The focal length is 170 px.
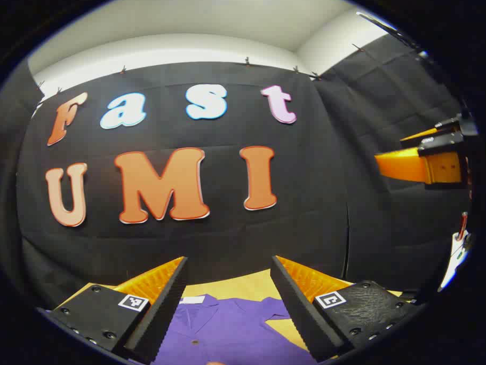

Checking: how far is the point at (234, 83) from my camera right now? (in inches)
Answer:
28 inches
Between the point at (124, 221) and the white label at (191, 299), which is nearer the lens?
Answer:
The white label at (191, 299)
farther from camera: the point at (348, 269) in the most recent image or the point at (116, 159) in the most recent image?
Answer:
The point at (348, 269) in the most recent image
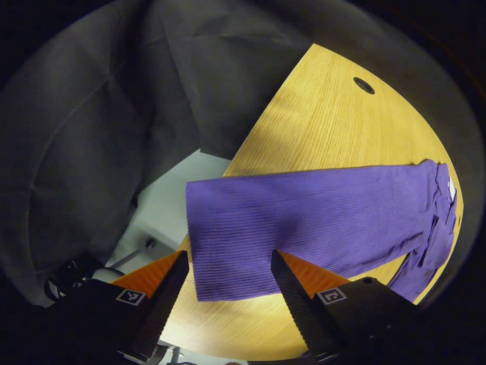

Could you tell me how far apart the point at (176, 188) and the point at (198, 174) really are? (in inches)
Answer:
5 inches
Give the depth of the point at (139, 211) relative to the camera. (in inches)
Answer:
27 inches
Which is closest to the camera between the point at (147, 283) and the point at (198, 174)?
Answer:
The point at (147, 283)
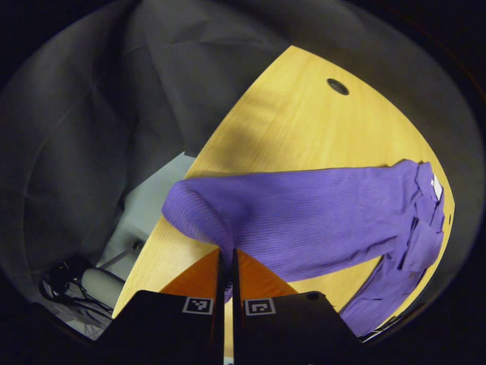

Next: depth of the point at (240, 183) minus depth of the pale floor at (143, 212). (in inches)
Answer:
-21 inches
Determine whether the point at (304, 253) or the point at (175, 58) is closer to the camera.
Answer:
The point at (304, 253)
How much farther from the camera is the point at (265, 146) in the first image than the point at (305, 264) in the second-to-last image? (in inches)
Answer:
24 inches
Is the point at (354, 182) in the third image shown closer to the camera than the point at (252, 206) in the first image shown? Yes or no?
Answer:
Yes
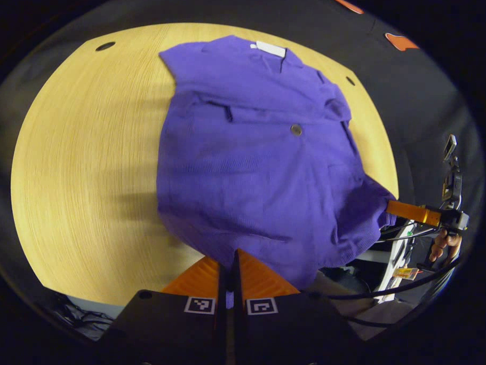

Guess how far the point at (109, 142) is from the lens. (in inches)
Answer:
7 inches
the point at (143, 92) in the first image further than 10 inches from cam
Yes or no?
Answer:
Yes
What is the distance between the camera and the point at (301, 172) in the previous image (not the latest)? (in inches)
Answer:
8 inches
